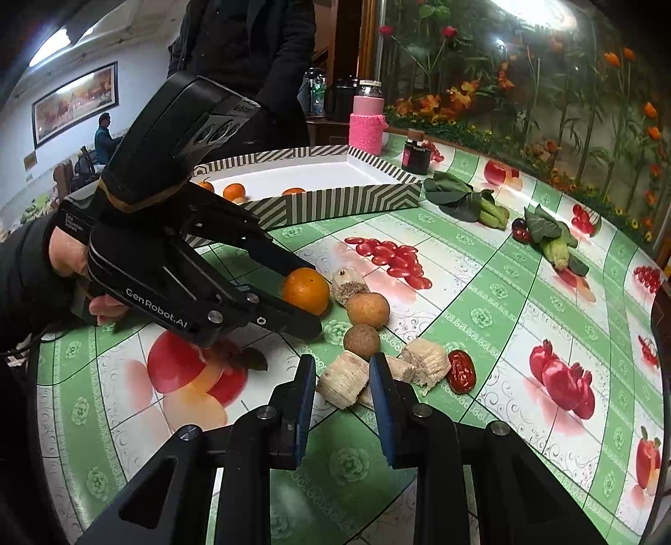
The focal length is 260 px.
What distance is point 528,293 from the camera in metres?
0.220

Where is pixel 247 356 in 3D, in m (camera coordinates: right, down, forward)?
(-0.057, 0.038, 0.155)

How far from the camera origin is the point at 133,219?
3.49 inches

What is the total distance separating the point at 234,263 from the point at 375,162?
298 millimetres

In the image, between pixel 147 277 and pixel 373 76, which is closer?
pixel 147 277

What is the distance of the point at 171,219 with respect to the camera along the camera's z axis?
0.121m

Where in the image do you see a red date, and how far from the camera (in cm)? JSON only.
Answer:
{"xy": [461, 371], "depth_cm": 14.1}

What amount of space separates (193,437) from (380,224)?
0.276 m

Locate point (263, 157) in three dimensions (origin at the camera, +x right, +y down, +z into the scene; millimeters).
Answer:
(-132, -250, 399)

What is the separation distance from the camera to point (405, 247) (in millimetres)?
255

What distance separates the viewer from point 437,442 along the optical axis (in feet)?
0.204

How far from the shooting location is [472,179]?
0.456 m

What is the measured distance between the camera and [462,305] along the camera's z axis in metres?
0.200

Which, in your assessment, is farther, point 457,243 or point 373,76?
point 373,76

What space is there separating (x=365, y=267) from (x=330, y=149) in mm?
340

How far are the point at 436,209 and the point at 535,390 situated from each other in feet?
0.918

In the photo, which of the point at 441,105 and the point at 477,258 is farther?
the point at 441,105

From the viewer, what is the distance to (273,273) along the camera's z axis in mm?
217
